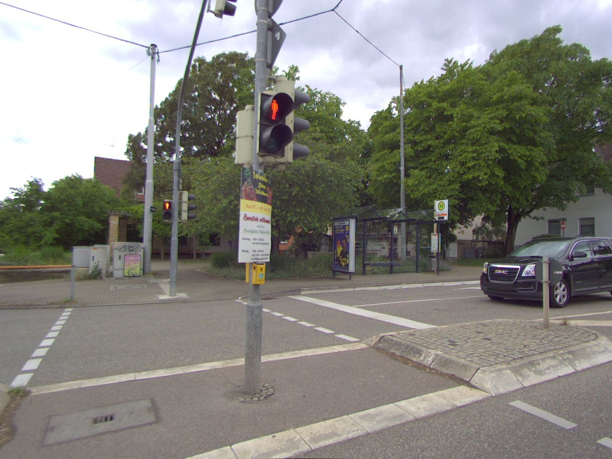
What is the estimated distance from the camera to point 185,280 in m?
13.7

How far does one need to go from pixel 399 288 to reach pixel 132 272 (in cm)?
1098

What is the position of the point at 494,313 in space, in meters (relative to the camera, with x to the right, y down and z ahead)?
(3.87, 1.65, 7.69)

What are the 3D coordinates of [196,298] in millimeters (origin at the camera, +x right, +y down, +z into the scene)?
(-3097, 1867, 10611)

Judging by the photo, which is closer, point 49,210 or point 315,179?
point 315,179

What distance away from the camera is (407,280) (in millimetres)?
13828

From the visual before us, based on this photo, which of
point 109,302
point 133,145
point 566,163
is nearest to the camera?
point 109,302

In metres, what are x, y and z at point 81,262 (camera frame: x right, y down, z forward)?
(-9.20, 1.30, 15.49)

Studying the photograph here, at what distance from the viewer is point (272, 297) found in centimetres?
1058

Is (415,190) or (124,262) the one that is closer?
(124,262)

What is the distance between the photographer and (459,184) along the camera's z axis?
77.1 ft

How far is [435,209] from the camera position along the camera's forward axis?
18.0 m

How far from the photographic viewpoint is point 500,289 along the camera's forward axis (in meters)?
9.22

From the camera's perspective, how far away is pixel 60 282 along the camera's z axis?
13.6 metres

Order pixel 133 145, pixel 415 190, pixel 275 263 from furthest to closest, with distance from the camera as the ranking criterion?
pixel 133 145
pixel 415 190
pixel 275 263

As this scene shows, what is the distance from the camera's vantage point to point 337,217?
15455 mm

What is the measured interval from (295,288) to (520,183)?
1782cm

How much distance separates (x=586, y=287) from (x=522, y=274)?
2053mm

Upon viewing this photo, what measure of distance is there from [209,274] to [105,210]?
1579 cm

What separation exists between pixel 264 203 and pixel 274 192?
10.0 meters

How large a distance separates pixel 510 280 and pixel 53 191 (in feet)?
87.1

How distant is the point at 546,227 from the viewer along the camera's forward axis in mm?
33073

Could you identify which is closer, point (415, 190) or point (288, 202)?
point (288, 202)
